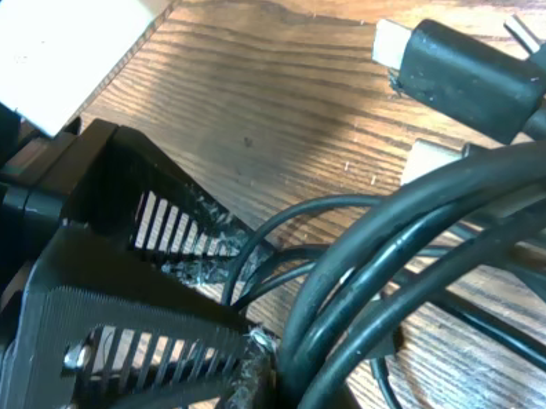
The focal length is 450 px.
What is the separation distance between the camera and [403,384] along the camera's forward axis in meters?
0.145

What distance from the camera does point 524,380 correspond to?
117 millimetres

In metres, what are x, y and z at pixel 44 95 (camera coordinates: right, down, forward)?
(-0.050, -0.024, 0.100)

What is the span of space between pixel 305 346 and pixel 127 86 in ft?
0.857

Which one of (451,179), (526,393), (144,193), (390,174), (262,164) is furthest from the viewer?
(262,164)

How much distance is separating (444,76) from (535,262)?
0.064m

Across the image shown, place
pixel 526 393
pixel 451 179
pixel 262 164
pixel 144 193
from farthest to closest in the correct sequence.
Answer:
pixel 262 164 > pixel 144 193 > pixel 526 393 > pixel 451 179

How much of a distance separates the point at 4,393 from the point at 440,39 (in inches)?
4.56

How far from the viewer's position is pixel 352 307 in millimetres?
67

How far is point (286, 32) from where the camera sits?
0.183 meters

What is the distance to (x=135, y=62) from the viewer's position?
28.3 centimetres

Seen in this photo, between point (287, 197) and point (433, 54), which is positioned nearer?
point (433, 54)

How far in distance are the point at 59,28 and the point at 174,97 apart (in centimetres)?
15.4

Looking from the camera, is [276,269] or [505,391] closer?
[505,391]

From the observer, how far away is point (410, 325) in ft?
0.469

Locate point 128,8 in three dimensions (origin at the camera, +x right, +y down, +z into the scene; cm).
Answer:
(-3.0, -4.1, 9.5)

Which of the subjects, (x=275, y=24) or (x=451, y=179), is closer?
(x=451, y=179)

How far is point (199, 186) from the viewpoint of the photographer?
0.564ft

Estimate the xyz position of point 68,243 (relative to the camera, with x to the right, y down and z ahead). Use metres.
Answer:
(-0.046, 0.009, 0.104)

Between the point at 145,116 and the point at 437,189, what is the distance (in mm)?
242

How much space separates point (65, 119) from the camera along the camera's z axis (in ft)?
0.337

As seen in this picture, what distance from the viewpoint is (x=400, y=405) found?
5.66 inches
